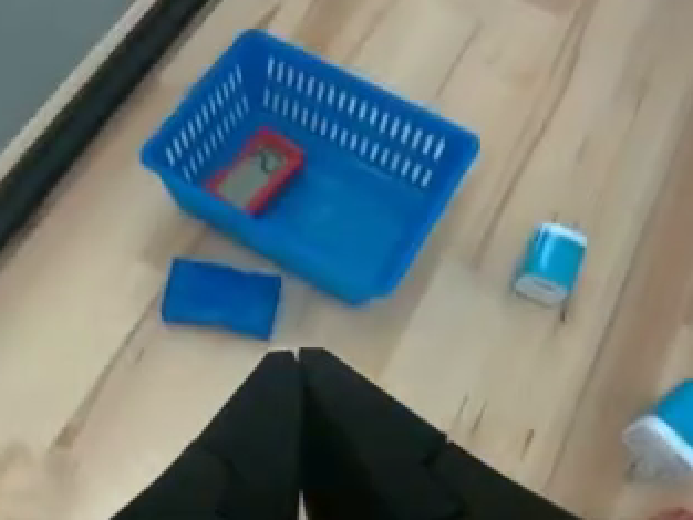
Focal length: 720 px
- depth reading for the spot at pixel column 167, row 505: 0.059 meters
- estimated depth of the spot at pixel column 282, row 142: 0.437 meters
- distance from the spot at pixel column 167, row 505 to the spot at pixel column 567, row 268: 0.371 meters
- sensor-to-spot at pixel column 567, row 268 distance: 0.406 meters
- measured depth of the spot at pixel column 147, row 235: 0.411 meters
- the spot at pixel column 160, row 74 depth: 0.466 meters
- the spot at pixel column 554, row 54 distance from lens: 0.515 meters
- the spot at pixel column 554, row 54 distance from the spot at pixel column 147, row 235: 0.305 meters
